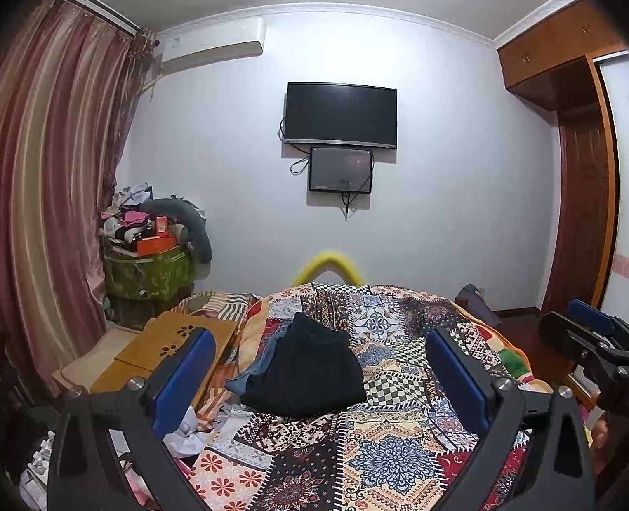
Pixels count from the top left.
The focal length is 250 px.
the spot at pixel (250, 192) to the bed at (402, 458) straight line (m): 1.60
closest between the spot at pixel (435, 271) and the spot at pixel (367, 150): spot at pixel (367, 150)
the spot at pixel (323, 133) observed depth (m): 1.43
